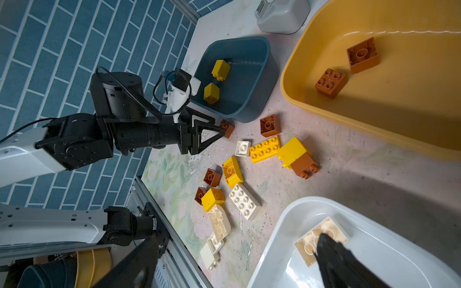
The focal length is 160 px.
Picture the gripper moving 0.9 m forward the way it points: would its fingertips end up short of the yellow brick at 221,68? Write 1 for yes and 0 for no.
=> 0
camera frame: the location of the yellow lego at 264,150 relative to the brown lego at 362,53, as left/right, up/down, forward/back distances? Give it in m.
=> 0.129 m to the left / 0.135 m down / 0.077 m forward
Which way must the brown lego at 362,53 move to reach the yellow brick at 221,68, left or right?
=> Left
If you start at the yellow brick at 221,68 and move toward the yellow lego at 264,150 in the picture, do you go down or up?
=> Down
